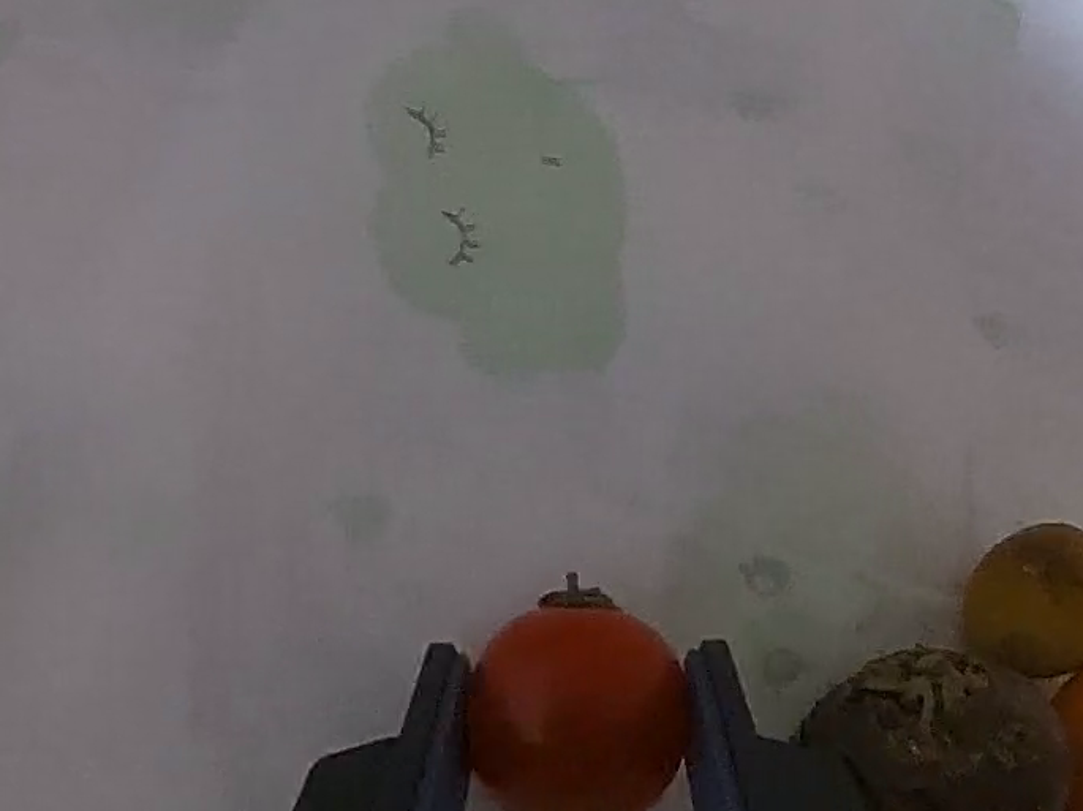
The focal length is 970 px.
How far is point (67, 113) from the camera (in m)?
0.149
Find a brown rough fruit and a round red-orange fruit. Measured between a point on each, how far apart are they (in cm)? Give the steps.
Brown rough fruit: pixel (960, 753), depth ≈ 11.4 cm
Round red-orange fruit: pixel (582, 704), depth ≈ 10.9 cm
Difference in the image plane ≈ 5.0 cm
Depth difference = 11.4 - 10.9 = 0.5 cm
Straight-line distance = √(difference in the image plane² + depth difference²) = √(5.0² + 0.5²) = 5.0 cm
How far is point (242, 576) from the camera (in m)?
0.130
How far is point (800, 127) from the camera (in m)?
0.186
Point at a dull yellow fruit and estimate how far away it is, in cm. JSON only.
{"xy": [1039, 596], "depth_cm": 13.9}
